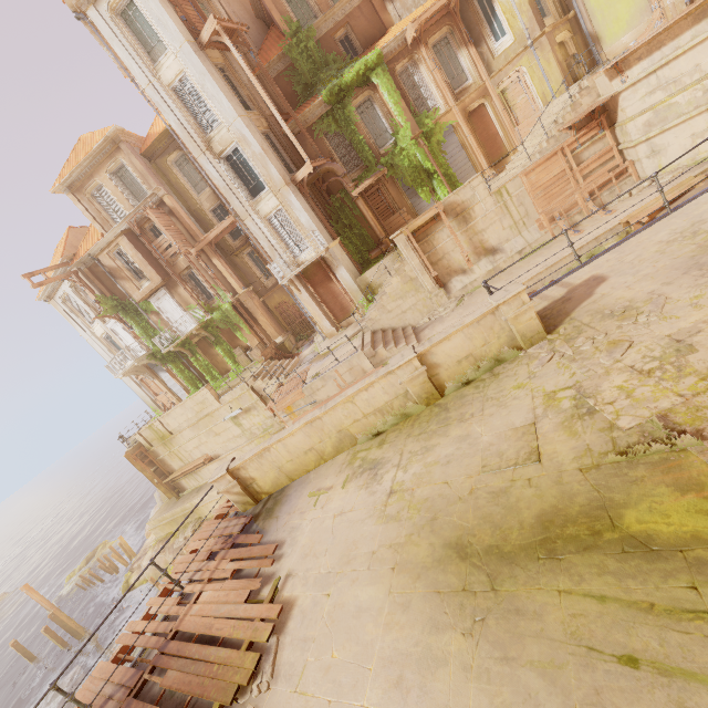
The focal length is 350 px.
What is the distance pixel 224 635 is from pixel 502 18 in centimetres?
2714

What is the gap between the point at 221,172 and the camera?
19.3 metres

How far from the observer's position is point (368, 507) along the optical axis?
604 cm

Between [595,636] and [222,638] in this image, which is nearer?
[595,636]

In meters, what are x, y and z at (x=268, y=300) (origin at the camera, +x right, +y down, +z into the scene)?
(-6.60, -4.13, 27.25)

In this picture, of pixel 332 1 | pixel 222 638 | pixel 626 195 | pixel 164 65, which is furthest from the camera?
pixel 332 1

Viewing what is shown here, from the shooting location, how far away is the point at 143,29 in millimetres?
17578

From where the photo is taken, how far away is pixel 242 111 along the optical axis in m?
18.5

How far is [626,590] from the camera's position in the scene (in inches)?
121

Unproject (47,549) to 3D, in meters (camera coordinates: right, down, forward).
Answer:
(-53.41, 33.97, 61.59)

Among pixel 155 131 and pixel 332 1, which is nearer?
pixel 332 1

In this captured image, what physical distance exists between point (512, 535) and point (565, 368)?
10.1 feet

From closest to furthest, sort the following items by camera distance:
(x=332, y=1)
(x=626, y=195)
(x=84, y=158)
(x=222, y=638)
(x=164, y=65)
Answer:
(x=222, y=638), (x=626, y=195), (x=164, y=65), (x=332, y=1), (x=84, y=158)

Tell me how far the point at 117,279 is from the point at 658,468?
30.0 meters

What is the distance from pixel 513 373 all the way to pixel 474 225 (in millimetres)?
12899

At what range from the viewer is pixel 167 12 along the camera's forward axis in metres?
16.8

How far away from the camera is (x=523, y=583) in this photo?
3.60 meters

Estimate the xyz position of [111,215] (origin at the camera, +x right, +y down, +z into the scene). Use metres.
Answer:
(-16.82, -9.61, 24.52)

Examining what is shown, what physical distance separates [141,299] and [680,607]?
29.6 metres

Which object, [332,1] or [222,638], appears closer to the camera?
[222,638]

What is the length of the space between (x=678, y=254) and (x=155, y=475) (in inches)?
1175

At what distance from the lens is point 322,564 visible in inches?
220

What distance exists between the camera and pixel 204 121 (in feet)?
61.2
